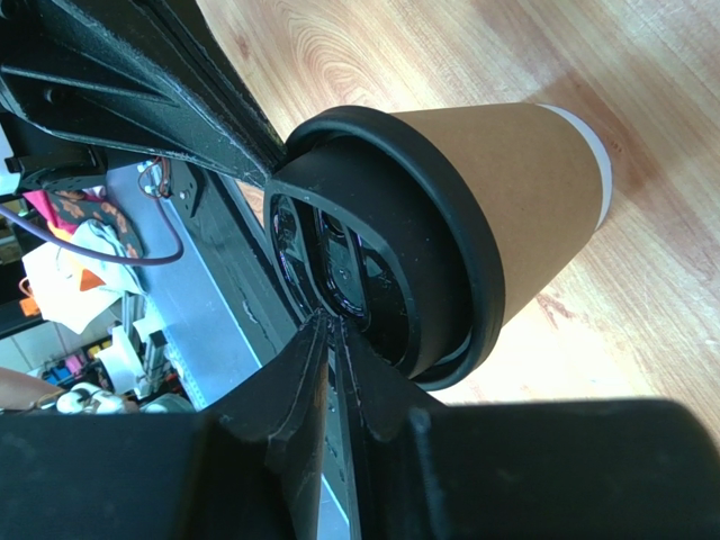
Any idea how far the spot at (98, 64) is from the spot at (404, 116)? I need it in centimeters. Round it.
9 cm
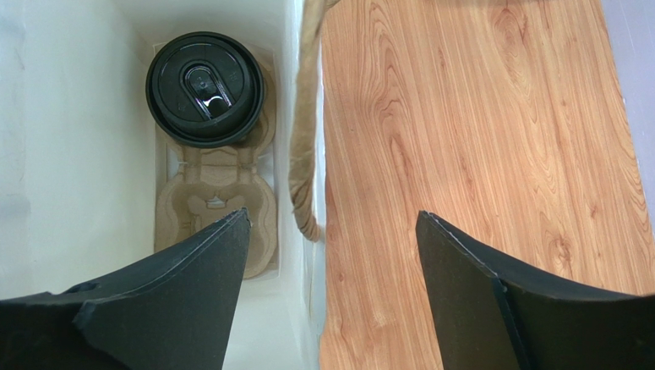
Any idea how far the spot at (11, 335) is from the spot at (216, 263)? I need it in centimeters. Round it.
6 cm
